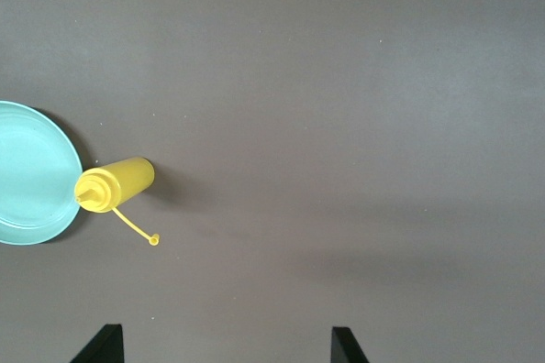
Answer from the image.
> Robot, how far forward along the gripper's axis is the bottle near (116,186) from your fingertips?
21.8 centimeters from the fingertips.
> Sideways and up-down adjustment to point the claw at the bottle near (116,186)?
Shift 13.2 centimeters to the left and 5.5 centimeters up.
